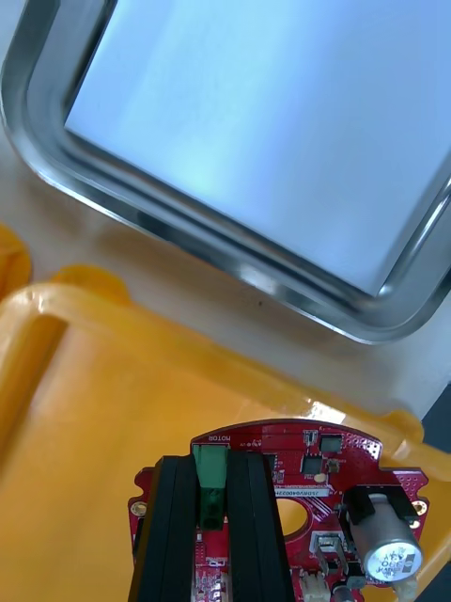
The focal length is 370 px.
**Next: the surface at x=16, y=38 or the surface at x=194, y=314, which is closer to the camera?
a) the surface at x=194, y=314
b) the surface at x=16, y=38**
b) the surface at x=16, y=38

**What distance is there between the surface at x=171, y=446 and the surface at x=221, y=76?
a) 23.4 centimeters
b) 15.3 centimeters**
a) 23.4 centimeters

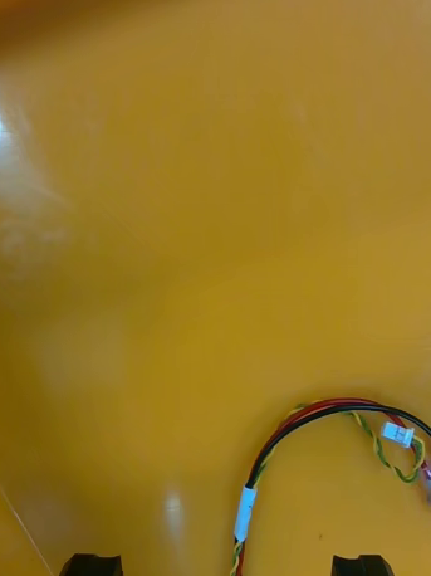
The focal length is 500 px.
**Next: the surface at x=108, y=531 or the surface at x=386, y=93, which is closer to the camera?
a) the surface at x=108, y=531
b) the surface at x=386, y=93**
b) the surface at x=386, y=93

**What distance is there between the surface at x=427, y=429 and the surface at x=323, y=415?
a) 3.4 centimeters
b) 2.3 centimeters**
a) 3.4 centimeters

